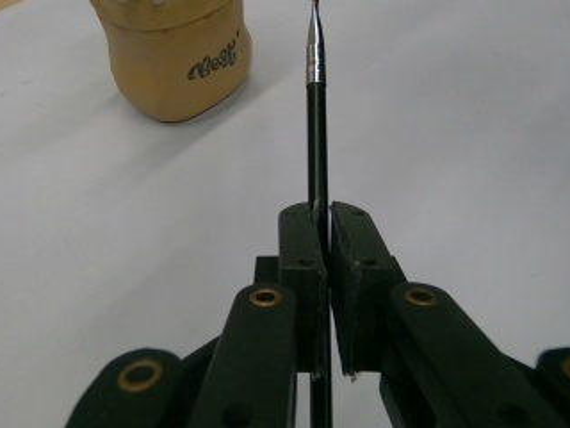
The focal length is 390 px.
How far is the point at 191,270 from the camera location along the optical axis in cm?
18.4

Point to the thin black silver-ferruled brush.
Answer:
[314, 134]

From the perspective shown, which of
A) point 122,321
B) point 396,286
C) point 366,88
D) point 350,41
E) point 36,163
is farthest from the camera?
point 350,41

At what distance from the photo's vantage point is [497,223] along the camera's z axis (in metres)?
0.195

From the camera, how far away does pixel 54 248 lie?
19.0 centimetres

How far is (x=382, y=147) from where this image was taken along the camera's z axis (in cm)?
22.2

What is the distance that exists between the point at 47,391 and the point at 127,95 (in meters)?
0.156

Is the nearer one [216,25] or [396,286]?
[396,286]

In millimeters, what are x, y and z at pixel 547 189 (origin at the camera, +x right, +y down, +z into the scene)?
(140, -13, 205)

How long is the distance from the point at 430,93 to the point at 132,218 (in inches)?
7.60

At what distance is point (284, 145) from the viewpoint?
223mm

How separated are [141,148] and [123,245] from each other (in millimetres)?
62

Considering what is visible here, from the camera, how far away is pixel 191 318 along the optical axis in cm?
17.2

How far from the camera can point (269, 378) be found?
0.052 m

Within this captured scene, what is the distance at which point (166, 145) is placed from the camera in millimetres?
224

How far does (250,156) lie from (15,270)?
13.1 cm

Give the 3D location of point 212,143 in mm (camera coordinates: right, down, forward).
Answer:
(-42, -41, 224)
